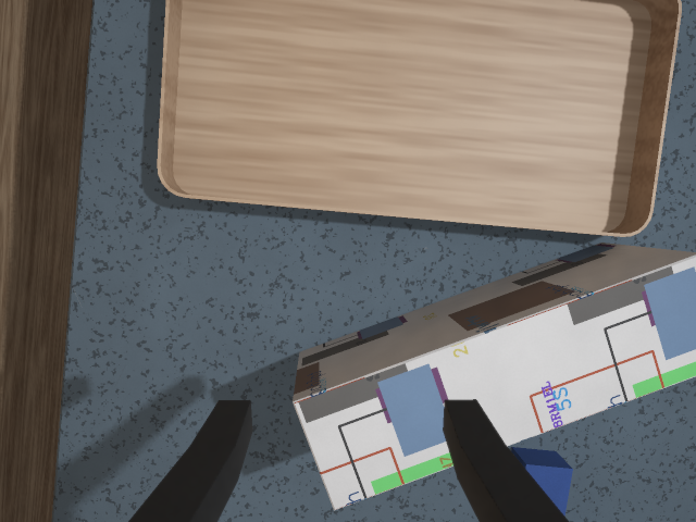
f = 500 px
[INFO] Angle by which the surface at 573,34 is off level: 0°
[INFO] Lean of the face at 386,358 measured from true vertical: 0°
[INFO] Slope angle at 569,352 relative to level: 0°
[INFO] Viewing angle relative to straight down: 6°
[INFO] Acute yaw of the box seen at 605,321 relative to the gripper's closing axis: 19°
